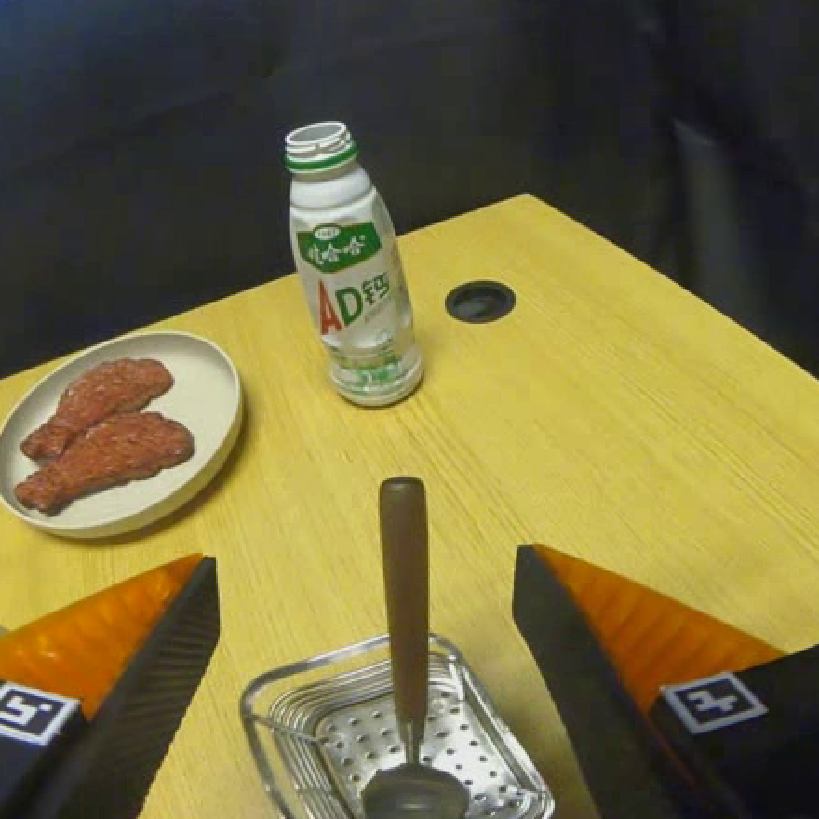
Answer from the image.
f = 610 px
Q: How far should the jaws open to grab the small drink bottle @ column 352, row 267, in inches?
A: 2.2 inches.
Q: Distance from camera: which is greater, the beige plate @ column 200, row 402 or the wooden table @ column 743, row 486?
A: The beige plate.
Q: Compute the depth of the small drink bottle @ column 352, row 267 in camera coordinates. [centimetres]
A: 31.4 centimetres.
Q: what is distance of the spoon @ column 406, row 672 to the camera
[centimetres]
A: 14.4 centimetres.
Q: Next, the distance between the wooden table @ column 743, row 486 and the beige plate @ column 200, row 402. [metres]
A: 0.345 metres.
